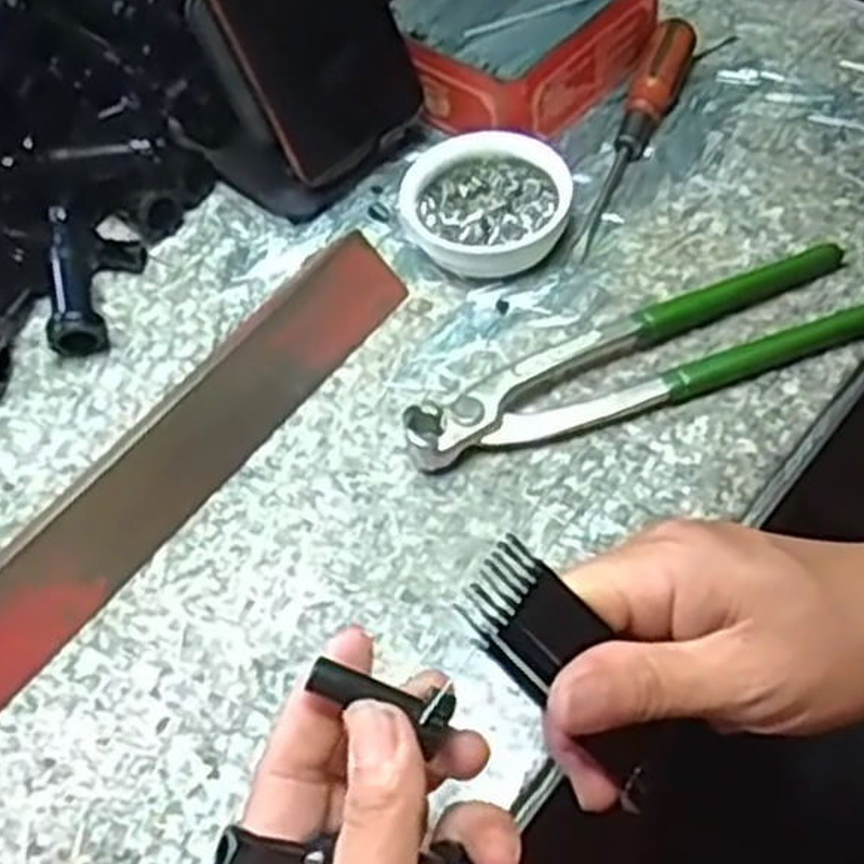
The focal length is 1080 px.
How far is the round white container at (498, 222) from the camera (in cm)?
47.5
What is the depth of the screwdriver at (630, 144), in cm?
50.2
